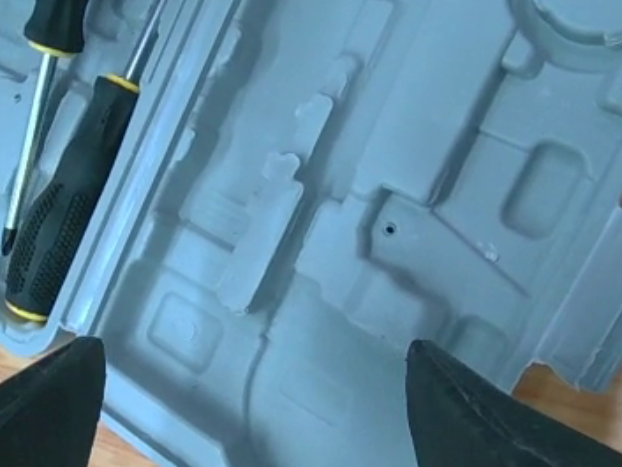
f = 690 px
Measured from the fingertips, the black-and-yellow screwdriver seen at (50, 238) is 9.9 centimeters away.
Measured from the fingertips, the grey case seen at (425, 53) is 9.4 centimeters away.
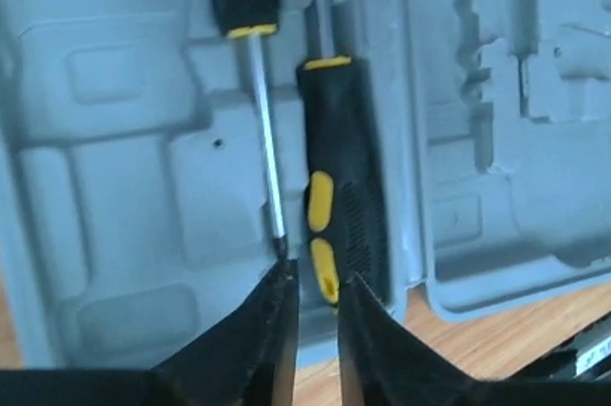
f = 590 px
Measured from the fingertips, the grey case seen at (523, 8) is 13.5 centimeters away.
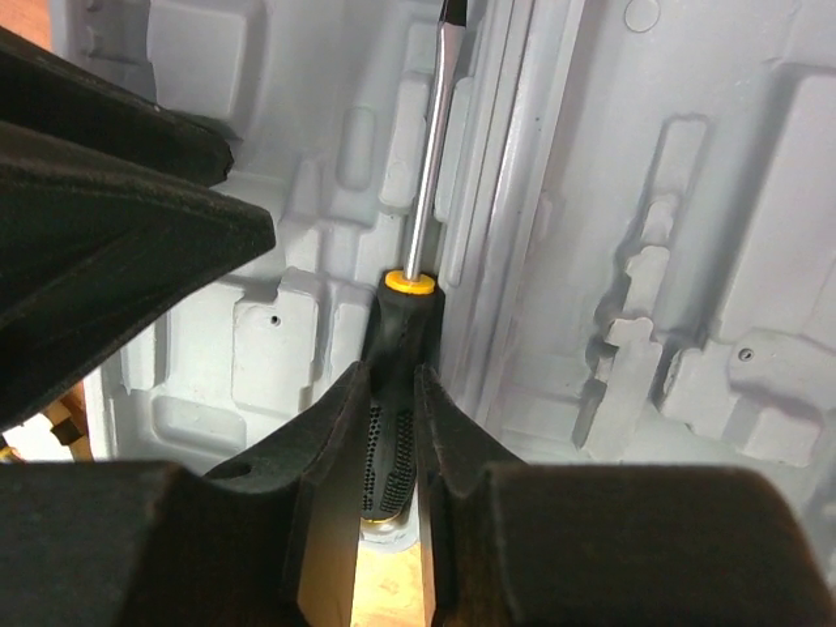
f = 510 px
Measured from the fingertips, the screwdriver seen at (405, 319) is 2.0 centimeters away.
